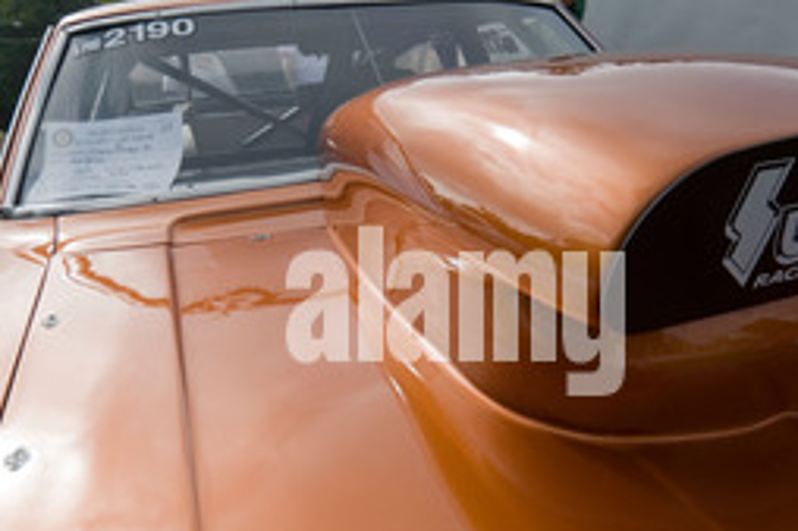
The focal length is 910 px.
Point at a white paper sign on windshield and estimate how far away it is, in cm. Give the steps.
Pixel: (111, 155)
Opposite edges: (45, 168), (183, 142)
Apparent size = √((183 − 45)² + (168 − 142)²) = 140 px
Physical size ≈ 27.5 cm
Distance = focal length × physical size ÷ apparent size = 910 × 27.5 ÷ 140 = 178.8 cm
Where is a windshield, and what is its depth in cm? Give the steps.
Pixel: (246, 89)
Opposite edges: (32, 146), (560, 14)
Apparent size = √((560 − 32)² + (146 − 14)²) = 544 px
Physical size ≈ 115.2 cm
Distance = focal length × physical size ÷ apparent size = 910 × 115.2 ÷ 544 = 192.7 cm
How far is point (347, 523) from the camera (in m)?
0.972
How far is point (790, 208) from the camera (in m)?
0.860
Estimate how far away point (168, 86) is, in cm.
194.4
